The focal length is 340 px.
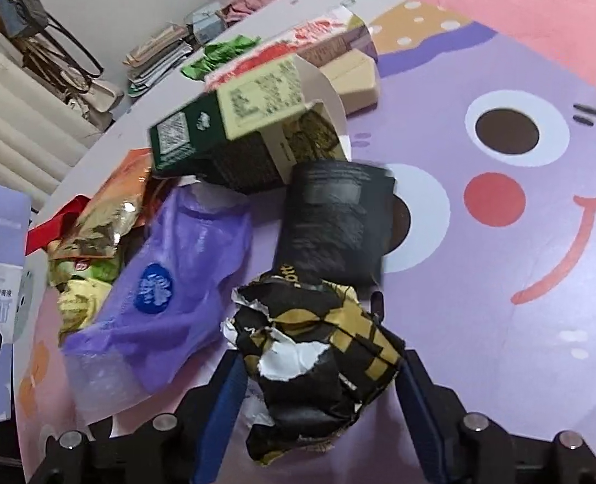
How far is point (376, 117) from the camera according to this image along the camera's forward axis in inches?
8.57

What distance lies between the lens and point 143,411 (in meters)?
0.20

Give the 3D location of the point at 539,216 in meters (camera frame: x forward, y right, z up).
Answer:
(0.140, 0.122, 0.015)

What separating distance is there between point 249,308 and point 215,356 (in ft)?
0.25

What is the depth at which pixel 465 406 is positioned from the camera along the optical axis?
4.74 inches

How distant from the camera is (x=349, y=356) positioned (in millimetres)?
112

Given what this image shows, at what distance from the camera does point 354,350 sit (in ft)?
0.37

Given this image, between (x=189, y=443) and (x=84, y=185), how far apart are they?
0.47 metres

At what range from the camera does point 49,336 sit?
30.3cm

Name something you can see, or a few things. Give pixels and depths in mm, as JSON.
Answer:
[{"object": "black pouch", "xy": [337, 222], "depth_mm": 172}, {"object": "purple plastic bag", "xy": [178, 284], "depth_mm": 165}, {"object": "dark green box", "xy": [233, 141], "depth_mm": 159}]

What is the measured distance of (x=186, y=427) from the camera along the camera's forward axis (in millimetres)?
76

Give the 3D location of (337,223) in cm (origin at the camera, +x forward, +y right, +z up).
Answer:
(17.2, 2.0, 1.0)

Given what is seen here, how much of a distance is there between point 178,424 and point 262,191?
0.567 ft

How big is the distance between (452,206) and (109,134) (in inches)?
19.85

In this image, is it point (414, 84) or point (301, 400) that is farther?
point (414, 84)

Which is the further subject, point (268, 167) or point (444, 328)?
point (268, 167)

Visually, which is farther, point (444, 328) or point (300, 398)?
point (444, 328)

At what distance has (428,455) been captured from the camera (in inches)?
2.77
